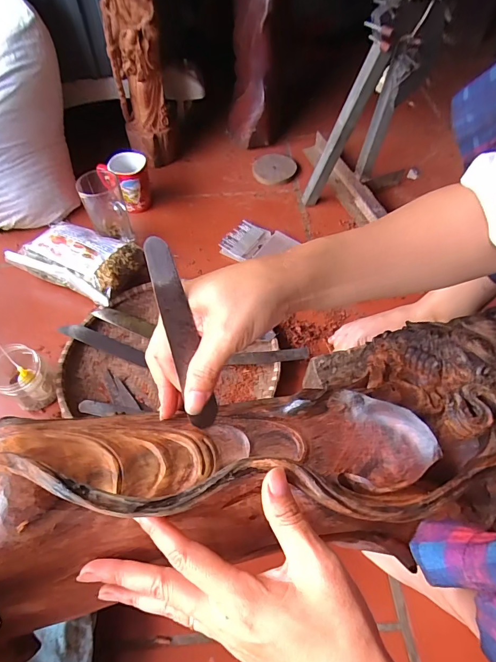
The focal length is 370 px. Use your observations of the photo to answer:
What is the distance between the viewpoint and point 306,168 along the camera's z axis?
3.028ft

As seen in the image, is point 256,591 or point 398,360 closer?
point 256,591

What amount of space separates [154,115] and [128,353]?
572mm

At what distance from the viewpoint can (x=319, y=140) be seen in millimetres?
927

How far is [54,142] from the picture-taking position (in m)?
0.780

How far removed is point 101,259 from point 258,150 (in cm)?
50.9

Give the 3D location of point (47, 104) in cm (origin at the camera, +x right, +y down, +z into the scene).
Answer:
(-40.2, -44.1, 77.4)

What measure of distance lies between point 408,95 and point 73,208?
0.668 meters

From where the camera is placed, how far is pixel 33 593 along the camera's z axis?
19.9 centimetres

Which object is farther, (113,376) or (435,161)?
(435,161)

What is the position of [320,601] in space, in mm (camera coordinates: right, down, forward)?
(37, 141, 181)

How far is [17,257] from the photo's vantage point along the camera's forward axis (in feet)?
2.234

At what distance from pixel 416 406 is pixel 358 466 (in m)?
0.094

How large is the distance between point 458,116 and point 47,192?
0.721m

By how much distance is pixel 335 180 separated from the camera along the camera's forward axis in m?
0.863

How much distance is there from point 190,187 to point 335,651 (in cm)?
88.4

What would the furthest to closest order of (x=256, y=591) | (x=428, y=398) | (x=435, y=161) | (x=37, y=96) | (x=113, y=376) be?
(x=435, y=161) > (x=37, y=96) > (x=113, y=376) > (x=428, y=398) > (x=256, y=591)

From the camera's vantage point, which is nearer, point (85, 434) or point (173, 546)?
point (173, 546)

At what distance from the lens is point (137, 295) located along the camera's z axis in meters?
0.677

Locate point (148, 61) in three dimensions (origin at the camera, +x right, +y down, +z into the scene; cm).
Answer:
(-20.2, -52.2, 79.3)

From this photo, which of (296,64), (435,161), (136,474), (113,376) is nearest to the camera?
(136,474)

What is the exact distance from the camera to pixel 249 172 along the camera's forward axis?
3.006 ft

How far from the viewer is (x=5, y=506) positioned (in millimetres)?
201
